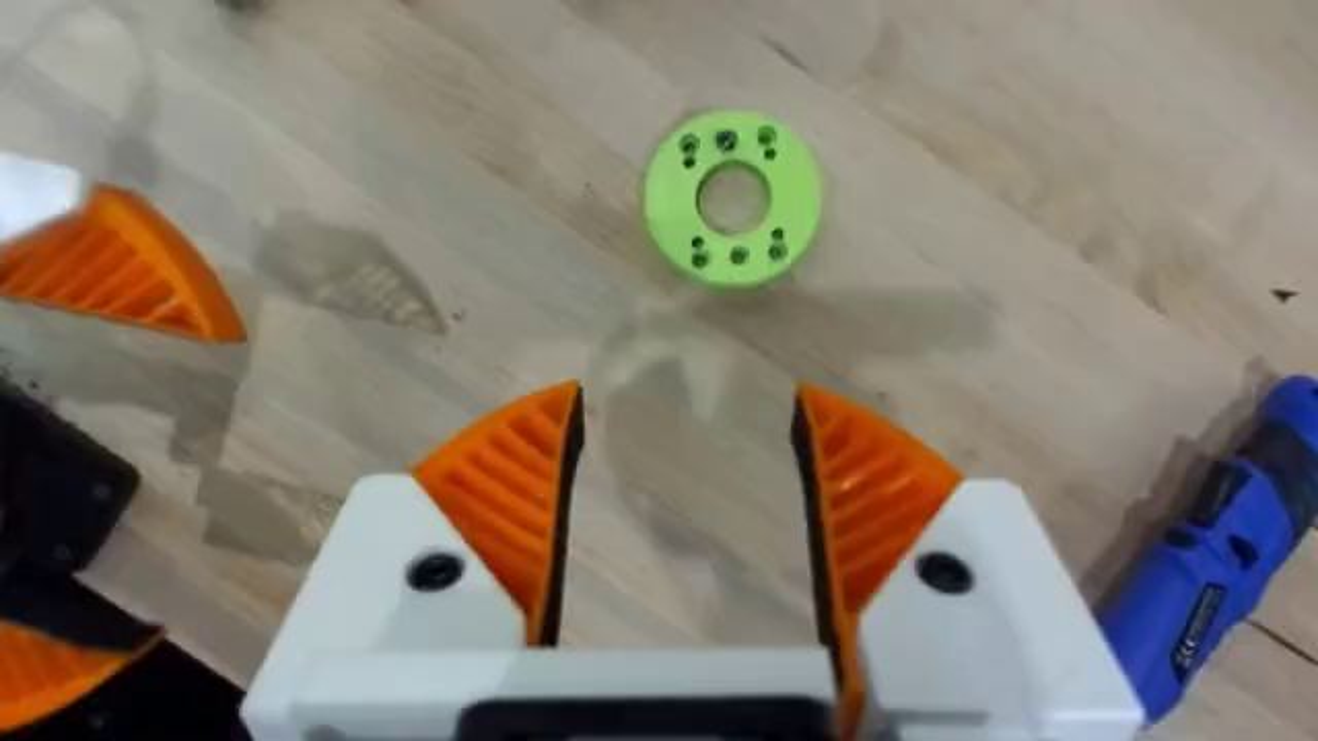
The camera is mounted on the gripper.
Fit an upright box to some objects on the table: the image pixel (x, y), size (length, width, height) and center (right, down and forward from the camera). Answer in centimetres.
green plastic ring: [705, 143]; [8.7, 8.6, 2.1]; [3.8, -8.6, 38.6] cm

